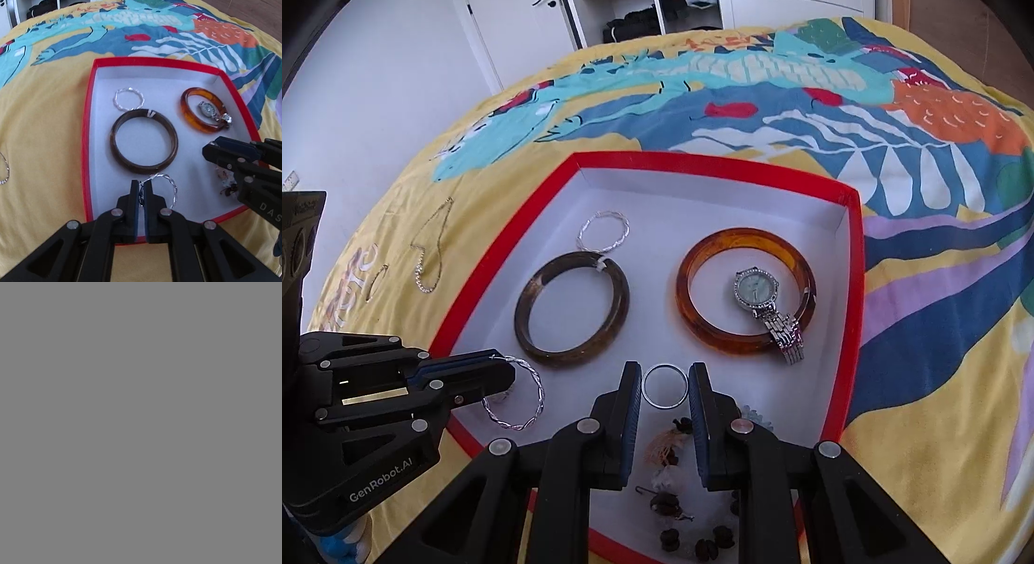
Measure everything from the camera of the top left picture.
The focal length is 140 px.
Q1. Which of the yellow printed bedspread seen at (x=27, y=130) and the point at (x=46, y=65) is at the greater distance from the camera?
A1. point at (x=46, y=65)

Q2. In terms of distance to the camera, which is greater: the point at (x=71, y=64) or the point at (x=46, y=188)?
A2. point at (x=71, y=64)

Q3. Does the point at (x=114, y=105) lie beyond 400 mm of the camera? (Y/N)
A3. N.

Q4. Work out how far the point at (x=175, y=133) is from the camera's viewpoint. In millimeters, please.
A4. 158

